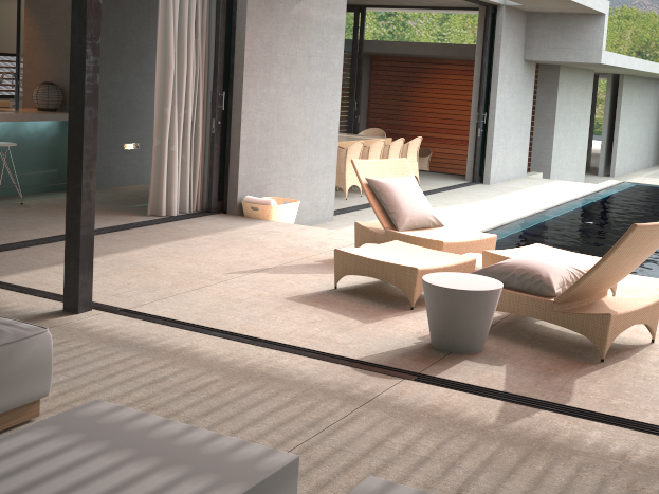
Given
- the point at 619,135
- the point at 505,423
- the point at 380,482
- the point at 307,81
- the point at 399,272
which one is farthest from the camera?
the point at 619,135

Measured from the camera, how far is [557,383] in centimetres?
499

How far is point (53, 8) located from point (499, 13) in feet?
28.5

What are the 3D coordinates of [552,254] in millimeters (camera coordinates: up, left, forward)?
(-55, -1725, 7223)

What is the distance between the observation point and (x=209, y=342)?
5291mm

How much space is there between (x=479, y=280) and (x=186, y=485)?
2.96m

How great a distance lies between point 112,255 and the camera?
7532mm

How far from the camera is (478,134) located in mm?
16927

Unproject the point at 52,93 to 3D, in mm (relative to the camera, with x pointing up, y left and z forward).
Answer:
(1749, 3159, 10605)

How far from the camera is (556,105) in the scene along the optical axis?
2048 centimetres

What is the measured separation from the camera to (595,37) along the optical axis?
56.5 feet

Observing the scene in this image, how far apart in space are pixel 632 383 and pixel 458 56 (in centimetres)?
1441

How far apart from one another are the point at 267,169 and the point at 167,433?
23.4 feet

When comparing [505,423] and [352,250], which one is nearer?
[505,423]

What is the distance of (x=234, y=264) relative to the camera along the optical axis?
745 cm

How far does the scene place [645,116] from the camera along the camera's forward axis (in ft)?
99.1

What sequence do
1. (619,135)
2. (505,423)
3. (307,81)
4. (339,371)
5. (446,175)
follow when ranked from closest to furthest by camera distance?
(505,423)
(339,371)
(307,81)
(446,175)
(619,135)

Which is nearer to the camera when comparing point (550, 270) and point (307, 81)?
point (550, 270)

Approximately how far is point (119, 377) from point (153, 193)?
4973mm

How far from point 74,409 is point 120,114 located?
8.23 meters

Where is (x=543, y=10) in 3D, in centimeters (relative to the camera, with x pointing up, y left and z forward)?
(441, -398, 1712)

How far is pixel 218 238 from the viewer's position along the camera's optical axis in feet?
28.0

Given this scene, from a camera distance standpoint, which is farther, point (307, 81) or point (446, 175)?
point (446, 175)
